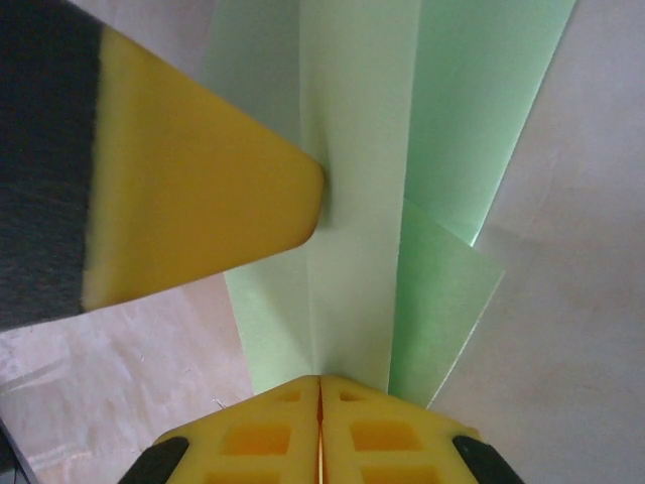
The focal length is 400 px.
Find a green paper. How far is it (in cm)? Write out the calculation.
Pixel: (446, 286)
Edge pixels: (397, 301), (482, 309)
Span in the image = √((482 − 397)² + (309 − 301)²) = 85 px
Real span ≈ 1.6 cm
Depth = focal length × real span ÷ span in the image = 400 × 1.6 ÷ 85 = 7.5 cm
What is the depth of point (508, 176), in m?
0.070
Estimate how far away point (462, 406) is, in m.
0.076
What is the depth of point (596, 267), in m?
0.062
